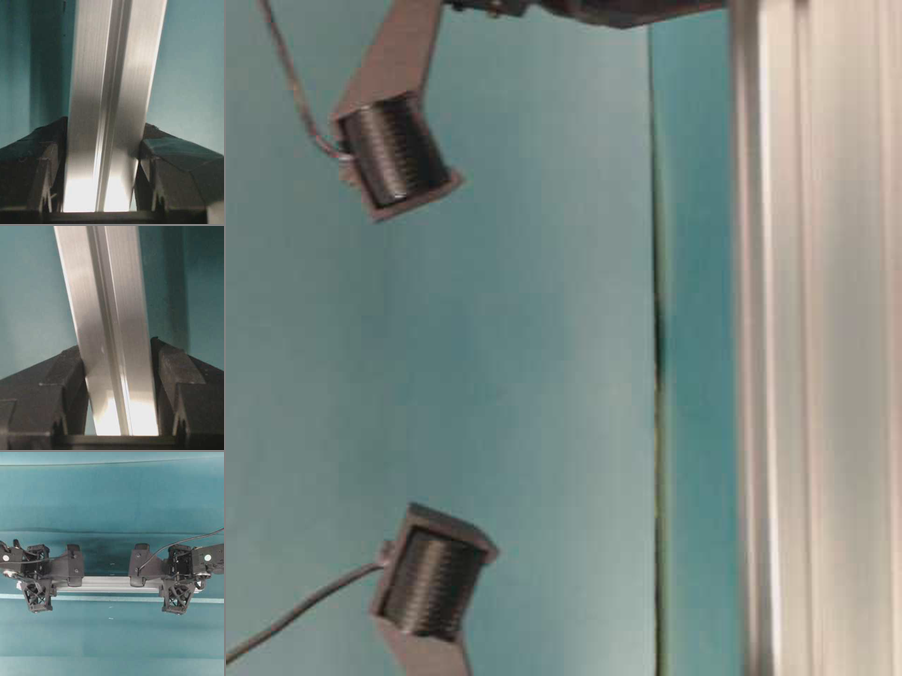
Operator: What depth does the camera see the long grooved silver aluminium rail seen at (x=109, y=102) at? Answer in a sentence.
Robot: The camera sees the long grooved silver aluminium rail seen at (x=109, y=102) at a depth of 11.7 cm.
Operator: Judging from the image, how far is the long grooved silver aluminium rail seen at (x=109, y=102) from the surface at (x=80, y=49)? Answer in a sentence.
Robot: The distance separating the long grooved silver aluminium rail seen at (x=109, y=102) and the surface at (x=80, y=49) is roughly 2.4 cm.
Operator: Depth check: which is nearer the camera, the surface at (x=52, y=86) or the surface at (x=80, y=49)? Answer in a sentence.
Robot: Of the surface at (x=52, y=86) and the surface at (x=80, y=49), the lower depth value goes to the surface at (x=80, y=49).
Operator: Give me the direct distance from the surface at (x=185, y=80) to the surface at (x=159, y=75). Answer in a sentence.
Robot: In the real scene, the surface at (x=185, y=80) and the surface at (x=159, y=75) are separated by 1.8 cm, point to point.
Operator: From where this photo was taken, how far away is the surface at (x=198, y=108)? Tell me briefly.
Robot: The surface at (x=198, y=108) sits 20.1 cm from the camera.
